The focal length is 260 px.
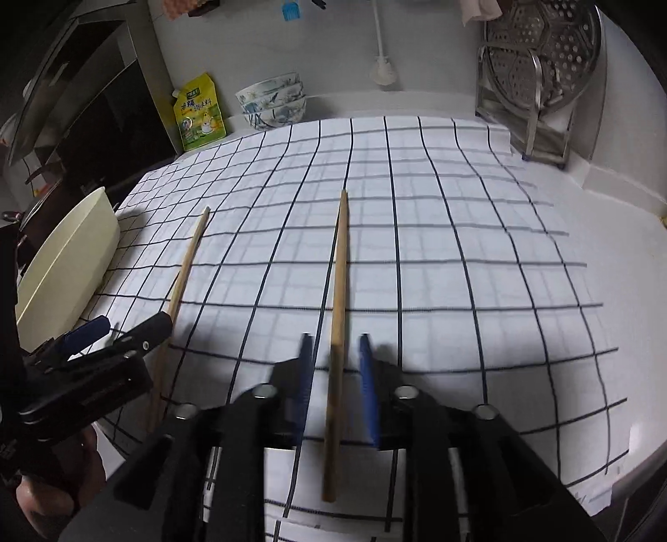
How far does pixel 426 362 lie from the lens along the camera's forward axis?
0.126m

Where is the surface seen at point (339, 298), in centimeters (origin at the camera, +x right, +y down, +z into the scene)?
(0.3, 0.9, 15.9)

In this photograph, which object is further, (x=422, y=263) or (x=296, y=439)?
(x=422, y=263)

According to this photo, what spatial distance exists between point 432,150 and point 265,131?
25.9cm

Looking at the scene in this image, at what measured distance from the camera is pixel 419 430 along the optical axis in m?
0.061

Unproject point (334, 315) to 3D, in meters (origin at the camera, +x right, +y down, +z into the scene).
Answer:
(0.000, 0.019, 0.152)

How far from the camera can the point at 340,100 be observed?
16.27 inches

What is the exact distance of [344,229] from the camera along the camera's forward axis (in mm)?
199

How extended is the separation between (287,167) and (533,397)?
327 mm

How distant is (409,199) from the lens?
21.3 centimetres

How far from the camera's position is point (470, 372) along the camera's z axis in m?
0.117

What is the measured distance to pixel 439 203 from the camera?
0.204m

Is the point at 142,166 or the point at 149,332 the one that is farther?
the point at 142,166

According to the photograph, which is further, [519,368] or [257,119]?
[257,119]

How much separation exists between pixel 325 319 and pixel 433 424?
10.0 cm

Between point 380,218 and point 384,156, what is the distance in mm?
123

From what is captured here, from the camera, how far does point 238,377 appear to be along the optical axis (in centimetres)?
13.7

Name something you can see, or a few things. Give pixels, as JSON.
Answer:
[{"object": "cream tub", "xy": [63, 275]}]
